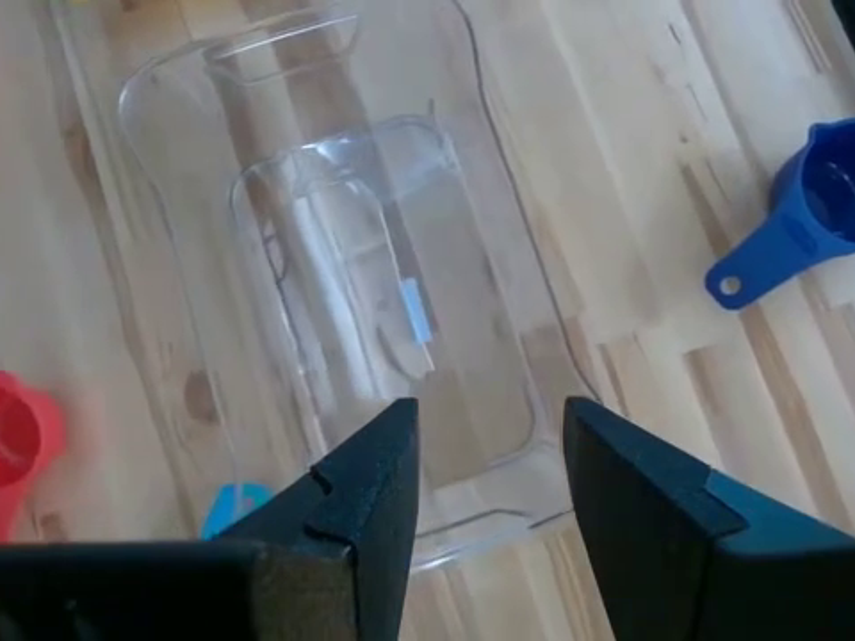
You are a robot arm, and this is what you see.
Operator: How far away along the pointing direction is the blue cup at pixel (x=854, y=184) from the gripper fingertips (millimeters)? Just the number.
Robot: 270
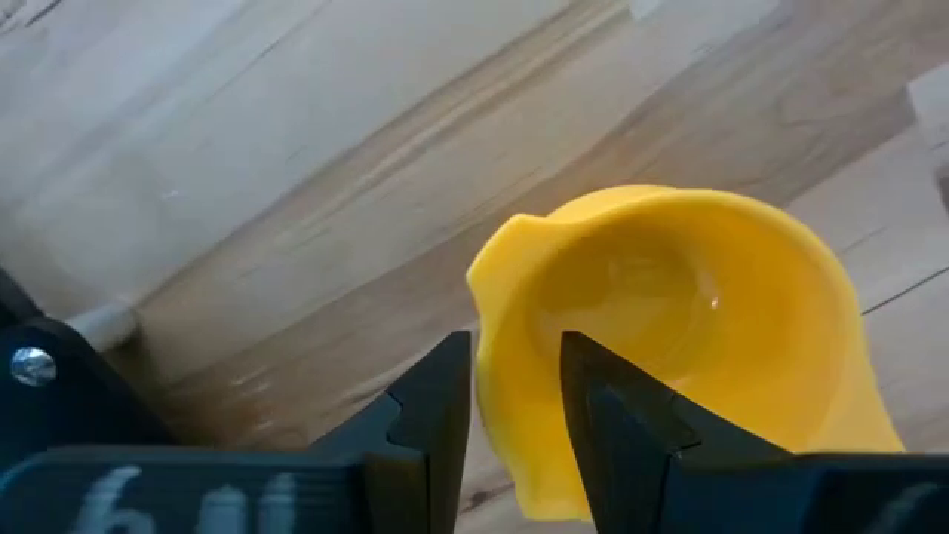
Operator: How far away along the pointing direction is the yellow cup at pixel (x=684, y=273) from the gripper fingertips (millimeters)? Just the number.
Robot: 17
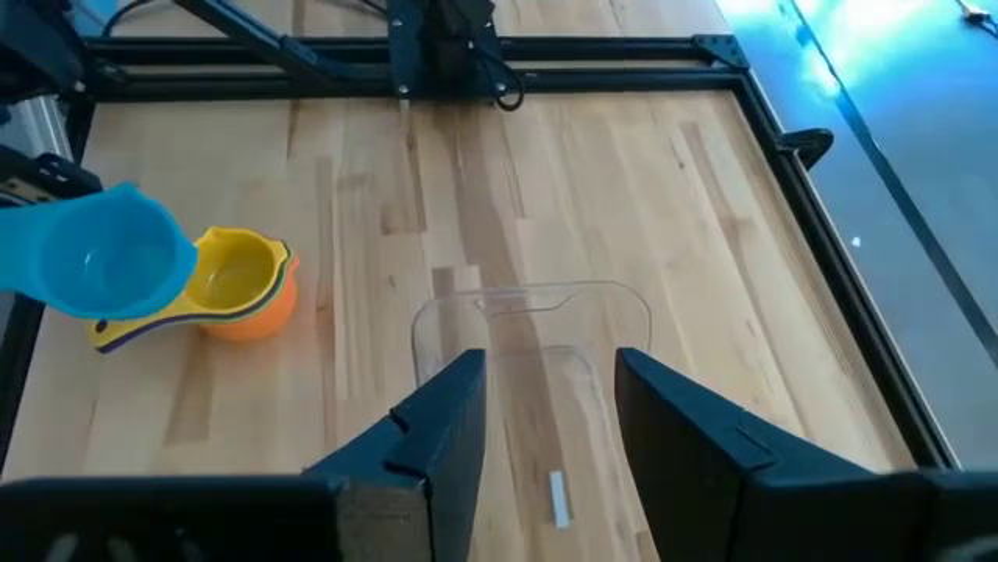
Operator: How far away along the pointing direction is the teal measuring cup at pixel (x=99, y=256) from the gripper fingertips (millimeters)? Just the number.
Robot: 153
